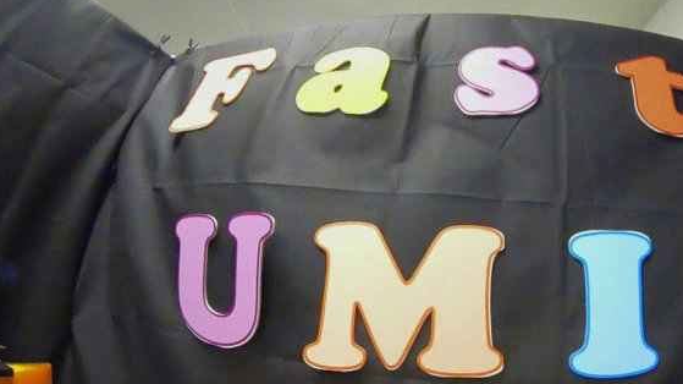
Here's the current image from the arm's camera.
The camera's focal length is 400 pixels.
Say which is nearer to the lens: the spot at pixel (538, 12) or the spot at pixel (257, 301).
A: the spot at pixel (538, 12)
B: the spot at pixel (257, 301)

B

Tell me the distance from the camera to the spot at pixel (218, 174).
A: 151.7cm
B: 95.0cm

B

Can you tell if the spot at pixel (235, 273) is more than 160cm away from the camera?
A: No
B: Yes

A

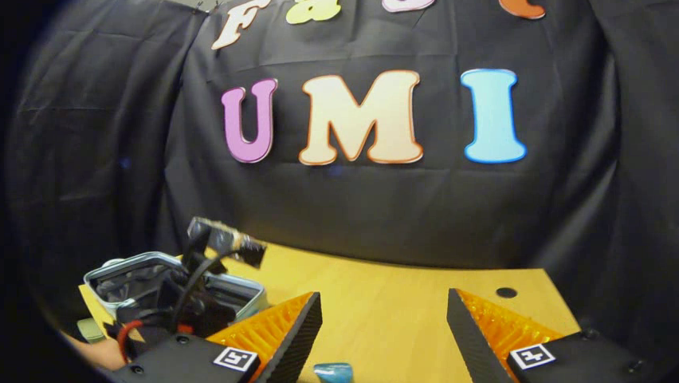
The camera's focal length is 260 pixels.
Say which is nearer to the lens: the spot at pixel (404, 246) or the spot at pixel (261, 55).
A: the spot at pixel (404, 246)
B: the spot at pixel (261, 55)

A

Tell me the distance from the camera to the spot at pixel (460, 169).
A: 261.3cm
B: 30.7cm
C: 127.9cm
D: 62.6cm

D

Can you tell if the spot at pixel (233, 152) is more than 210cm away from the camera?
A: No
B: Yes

A

